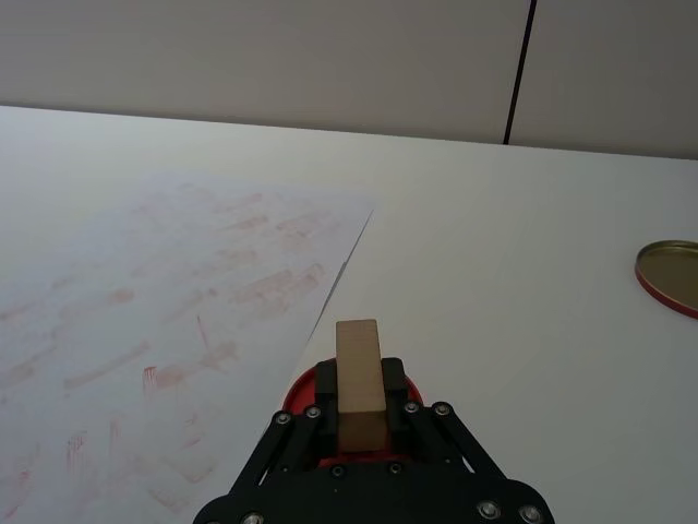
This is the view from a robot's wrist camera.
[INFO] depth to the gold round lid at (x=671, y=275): 0.252 metres
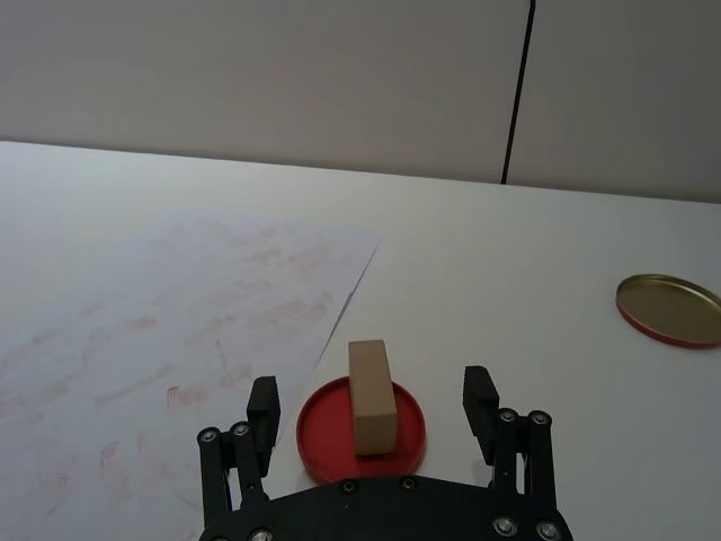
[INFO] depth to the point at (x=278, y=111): 0.449 metres
